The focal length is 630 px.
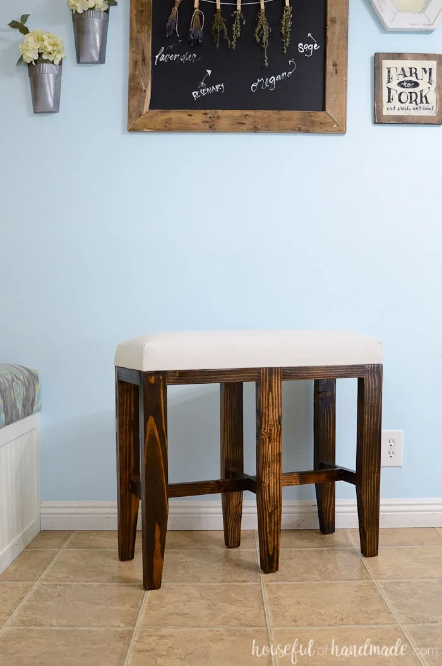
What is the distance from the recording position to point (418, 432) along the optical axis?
2.06 meters

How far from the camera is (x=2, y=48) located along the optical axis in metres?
1.98

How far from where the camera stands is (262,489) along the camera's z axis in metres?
1.59

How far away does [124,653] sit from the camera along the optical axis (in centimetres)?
121

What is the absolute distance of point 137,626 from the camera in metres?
1.32

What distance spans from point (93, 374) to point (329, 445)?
777 millimetres

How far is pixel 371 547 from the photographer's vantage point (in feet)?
5.69

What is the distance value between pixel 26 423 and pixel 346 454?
1.02m

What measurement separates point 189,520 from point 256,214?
1.01 m

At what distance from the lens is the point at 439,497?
6.75ft

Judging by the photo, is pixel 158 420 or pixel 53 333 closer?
pixel 158 420

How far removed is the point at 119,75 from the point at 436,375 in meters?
1.40

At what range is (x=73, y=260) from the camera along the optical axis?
2.01m

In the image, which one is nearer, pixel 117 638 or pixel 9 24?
pixel 117 638

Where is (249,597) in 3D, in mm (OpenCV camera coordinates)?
(67, 618, 1466)

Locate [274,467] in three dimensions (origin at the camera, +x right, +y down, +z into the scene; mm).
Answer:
(136, 343, 1603)

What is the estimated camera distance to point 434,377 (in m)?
2.05

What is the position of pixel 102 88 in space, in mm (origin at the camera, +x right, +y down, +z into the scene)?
(-376, -778, 1992)

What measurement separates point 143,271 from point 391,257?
806 mm

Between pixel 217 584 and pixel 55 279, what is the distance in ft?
3.46
